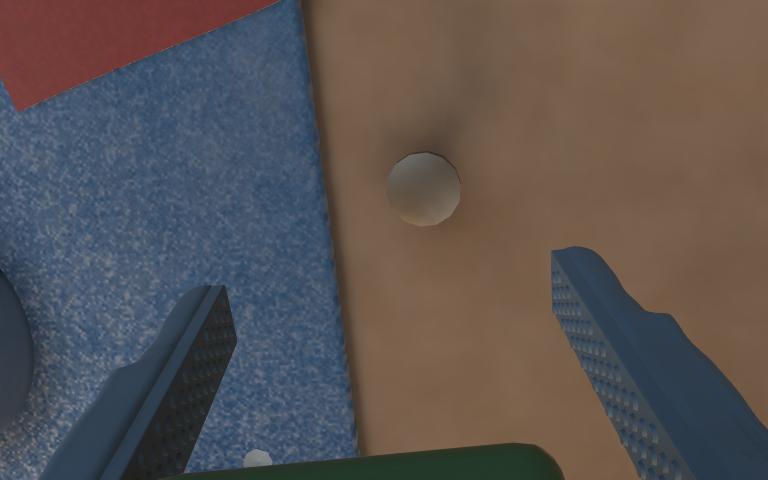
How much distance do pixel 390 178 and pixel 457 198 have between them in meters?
0.041

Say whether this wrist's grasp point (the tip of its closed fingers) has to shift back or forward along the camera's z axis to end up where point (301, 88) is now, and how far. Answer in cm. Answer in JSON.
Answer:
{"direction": "forward", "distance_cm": 24.5}

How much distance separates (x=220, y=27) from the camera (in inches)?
16.07

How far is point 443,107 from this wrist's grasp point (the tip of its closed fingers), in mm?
272

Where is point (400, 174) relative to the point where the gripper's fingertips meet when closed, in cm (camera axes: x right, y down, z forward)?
(0.8, -5.2, 21.6)

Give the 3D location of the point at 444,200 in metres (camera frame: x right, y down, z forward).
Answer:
(0.035, -0.023, 0.384)

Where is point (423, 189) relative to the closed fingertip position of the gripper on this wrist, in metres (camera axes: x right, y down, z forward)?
(0.021, -0.044, 0.214)

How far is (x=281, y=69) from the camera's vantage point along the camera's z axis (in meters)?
0.411

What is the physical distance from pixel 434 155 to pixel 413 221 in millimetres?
41

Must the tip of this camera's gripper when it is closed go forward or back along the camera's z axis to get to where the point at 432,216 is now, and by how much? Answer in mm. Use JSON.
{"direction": "forward", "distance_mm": 220}

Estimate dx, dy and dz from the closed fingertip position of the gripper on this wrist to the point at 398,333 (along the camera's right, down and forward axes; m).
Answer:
(0.009, 0.051, 0.296)

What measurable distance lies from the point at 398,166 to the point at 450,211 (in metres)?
0.040

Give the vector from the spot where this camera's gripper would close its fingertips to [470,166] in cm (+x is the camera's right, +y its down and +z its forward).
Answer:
(5.4, -6.2, 25.9)

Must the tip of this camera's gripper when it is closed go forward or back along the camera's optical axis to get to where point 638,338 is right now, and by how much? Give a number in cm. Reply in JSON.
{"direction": "back", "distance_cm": 4.9}

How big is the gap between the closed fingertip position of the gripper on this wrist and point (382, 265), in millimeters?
284

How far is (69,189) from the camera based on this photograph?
0.449 meters

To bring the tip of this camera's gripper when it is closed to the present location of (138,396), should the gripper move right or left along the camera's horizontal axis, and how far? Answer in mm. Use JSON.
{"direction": "left", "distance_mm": 46}

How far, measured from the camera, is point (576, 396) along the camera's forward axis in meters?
0.461

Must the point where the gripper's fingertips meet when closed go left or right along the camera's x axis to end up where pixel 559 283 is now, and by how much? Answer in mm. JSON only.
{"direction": "right", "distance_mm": 40}

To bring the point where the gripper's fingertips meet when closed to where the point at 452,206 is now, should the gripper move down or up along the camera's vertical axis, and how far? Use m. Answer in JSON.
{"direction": "up", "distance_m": 0.034}
